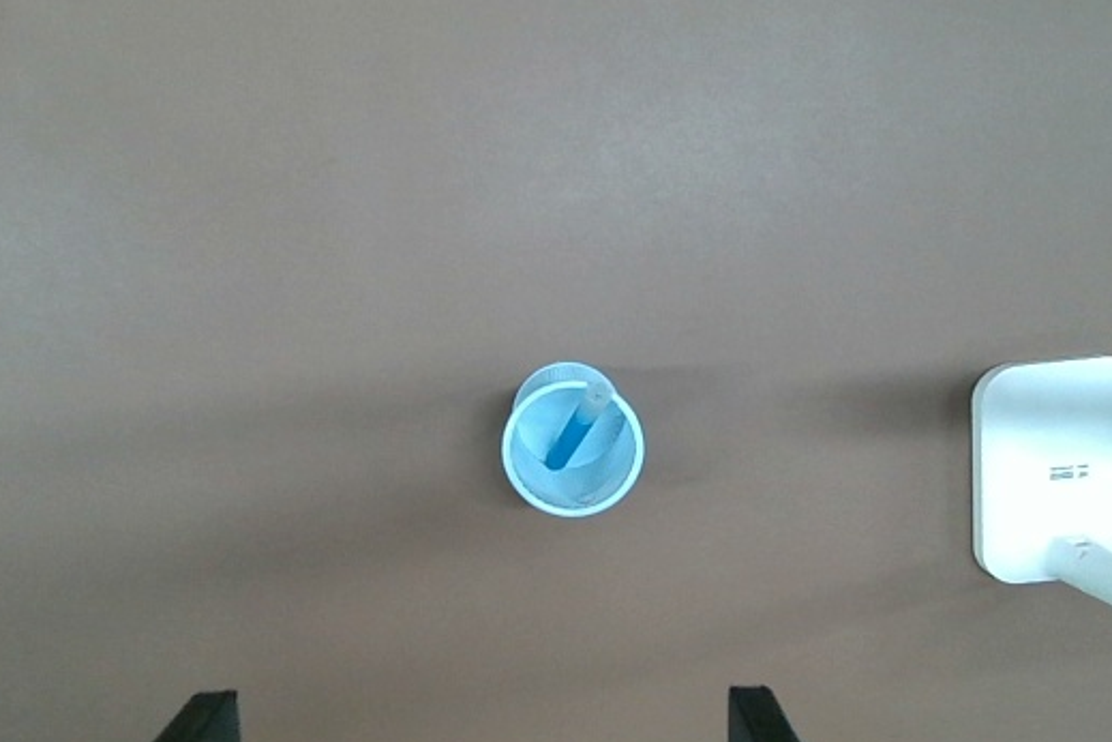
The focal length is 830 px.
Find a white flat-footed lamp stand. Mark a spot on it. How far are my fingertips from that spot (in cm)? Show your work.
Where the fingertips would meet: at (483, 700), depth ~ 16.4 cm
White flat-footed lamp stand: at (1055, 425), depth ~ 60.6 cm
Ahead = object depth - fingertip depth = 60.6 - 16.4 = 44.2 cm
Right of the fingertips ~ 39.1 cm
Down from the fingertips ~ -3.9 cm
Total distance = sqrt(ahead**2 + right**2 + down**2) = sqrt(44.2**2 + 39.1**2 + (-3.9)**2) = 59.1 cm
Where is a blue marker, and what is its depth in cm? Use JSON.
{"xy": [598, 395], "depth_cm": 54.1}
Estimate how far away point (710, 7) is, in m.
0.575
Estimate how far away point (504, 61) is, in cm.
58.2
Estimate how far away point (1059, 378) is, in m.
0.602
